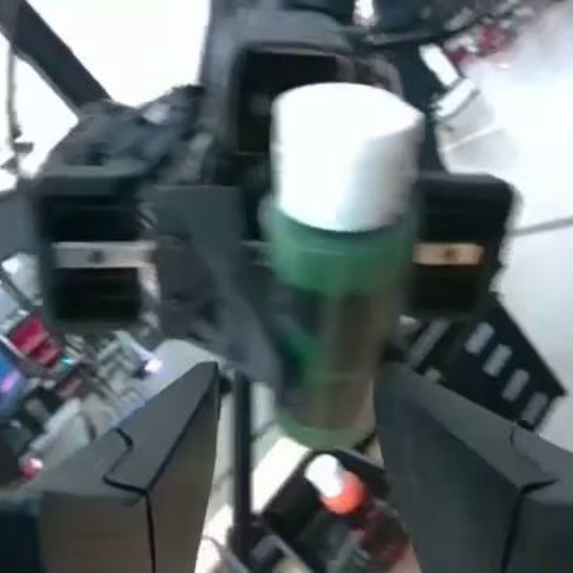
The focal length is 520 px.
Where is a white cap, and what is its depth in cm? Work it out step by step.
Location: (327, 475)
Edge pixels: (314, 460), (342, 491)
Size in the image = √((342 - 314)² + (491 - 460)²) = 42 px
Real size ≈ 3.3 cm
Distance from the camera = focal length · real size / size in the image = 520 · 3.3 / 42 = 40.9 cm
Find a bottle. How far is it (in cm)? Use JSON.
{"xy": [376, 519], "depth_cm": 42.3}
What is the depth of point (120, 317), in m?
0.20
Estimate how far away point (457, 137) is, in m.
4.21
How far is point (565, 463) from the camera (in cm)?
6.4
